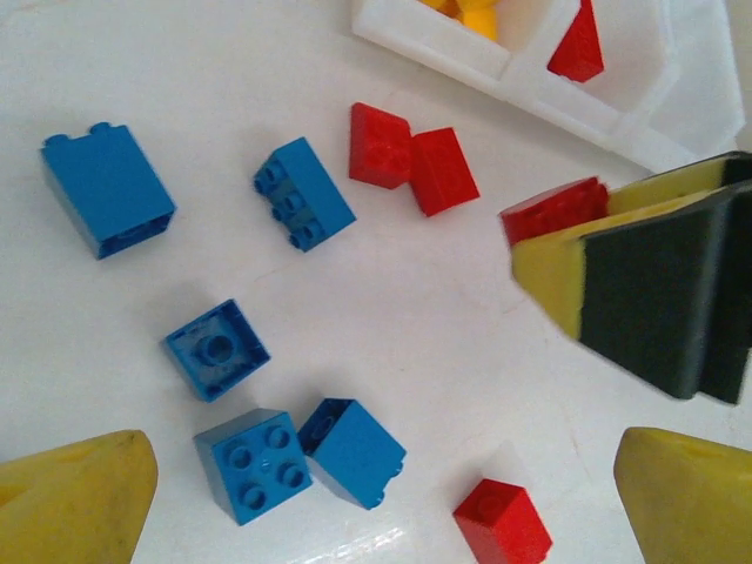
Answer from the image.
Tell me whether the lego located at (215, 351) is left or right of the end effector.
Left.

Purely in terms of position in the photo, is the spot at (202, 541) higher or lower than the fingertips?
Lower.

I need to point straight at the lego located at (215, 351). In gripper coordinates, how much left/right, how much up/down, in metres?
Left: 0.070 metres, down: 0.039 metres.

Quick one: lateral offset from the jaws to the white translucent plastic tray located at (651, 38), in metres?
Right: 0.206 metres.

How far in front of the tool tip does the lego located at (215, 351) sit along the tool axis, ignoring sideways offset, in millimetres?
92 millimetres.

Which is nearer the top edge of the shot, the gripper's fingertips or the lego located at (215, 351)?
The lego located at (215, 351).

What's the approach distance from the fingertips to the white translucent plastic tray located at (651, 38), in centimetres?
32.8 centimetres.

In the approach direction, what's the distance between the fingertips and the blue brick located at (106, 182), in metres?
0.101 metres.

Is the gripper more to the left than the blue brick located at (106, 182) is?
No.

